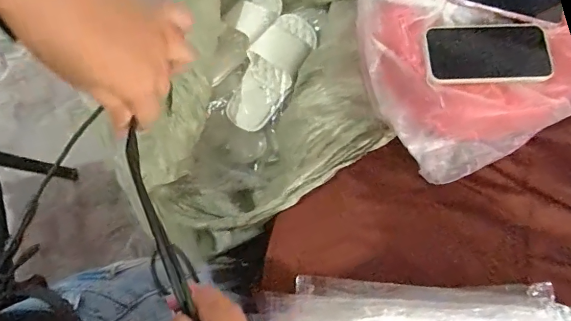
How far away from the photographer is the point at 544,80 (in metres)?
0.505

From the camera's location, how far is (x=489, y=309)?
502 mm

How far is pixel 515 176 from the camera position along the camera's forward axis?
59.7 cm

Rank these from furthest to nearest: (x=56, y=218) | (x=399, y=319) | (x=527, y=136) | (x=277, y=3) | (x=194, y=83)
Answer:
1. (x=56, y=218)
2. (x=277, y=3)
3. (x=194, y=83)
4. (x=527, y=136)
5. (x=399, y=319)

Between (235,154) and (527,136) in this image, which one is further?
(235,154)

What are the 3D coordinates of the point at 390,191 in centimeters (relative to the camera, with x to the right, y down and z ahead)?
(15.8, 4.6, 60.8)

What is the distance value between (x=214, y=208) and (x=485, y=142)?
1.539ft

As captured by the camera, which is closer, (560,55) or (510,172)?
(560,55)

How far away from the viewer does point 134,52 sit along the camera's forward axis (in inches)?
9.80

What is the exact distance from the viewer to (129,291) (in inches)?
14.59

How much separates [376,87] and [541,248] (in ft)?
1.068

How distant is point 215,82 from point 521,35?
504 millimetres

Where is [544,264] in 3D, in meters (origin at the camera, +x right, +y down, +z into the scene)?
(0.359, 0.145, 0.560)

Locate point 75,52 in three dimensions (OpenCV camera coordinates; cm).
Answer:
(-12.1, -6.3, 23.5)

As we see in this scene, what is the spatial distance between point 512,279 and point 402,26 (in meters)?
0.376

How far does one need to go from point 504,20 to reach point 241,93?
0.424 meters

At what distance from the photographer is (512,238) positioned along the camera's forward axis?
57.8 cm

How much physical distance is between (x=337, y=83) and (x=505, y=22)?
0.236m

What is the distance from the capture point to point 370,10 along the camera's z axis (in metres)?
0.530

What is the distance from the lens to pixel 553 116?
0.515m

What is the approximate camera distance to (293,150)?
2.047 feet

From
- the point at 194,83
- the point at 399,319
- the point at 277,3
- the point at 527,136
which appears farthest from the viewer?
the point at 277,3

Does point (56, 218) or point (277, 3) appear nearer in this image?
point (277, 3)
